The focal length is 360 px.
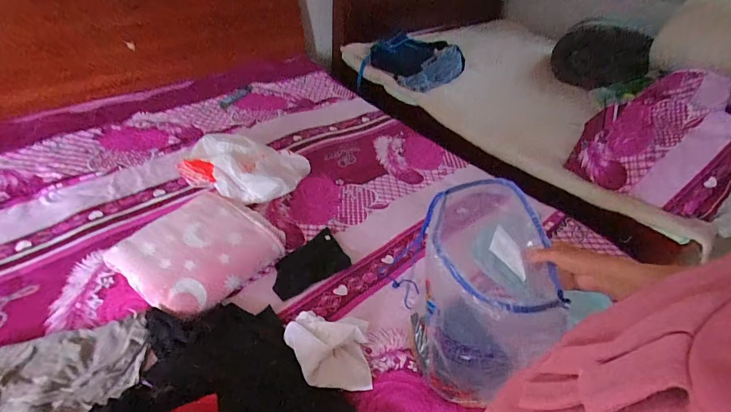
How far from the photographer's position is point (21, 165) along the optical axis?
1341 mm

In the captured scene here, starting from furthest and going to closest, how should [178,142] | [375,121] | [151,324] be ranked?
[375,121] > [178,142] > [151,324]

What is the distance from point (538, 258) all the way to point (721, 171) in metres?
1.249

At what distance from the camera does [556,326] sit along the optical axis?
1.827 feet

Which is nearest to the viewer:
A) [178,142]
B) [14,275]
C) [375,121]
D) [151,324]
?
[151,324]

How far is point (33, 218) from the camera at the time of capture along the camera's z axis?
3.815 ft

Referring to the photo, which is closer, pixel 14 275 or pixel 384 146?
pixel 14 275

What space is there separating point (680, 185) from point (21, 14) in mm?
2671

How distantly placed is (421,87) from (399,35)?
0.486 m

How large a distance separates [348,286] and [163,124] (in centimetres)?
117.3

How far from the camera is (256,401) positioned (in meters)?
0.763

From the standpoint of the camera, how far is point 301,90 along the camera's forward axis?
199.5 centimetres

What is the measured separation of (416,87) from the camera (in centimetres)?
215.1

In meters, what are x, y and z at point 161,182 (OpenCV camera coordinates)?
(-0.760, -0.086, 1.351)

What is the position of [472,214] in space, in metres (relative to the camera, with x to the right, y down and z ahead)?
(0.331, 0.025, 1.122)

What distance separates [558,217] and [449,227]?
0.495 metres

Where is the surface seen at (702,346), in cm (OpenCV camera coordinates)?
(14.9, 6.2, 16.1)

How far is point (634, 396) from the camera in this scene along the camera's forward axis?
0.173 meters

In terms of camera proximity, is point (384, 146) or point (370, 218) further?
point (384, 146)

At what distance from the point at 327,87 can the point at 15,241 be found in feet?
5.126

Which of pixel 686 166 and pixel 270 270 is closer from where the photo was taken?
pixel 270 270

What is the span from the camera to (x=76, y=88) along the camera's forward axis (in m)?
1.732

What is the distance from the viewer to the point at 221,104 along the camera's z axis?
1774 millimetres
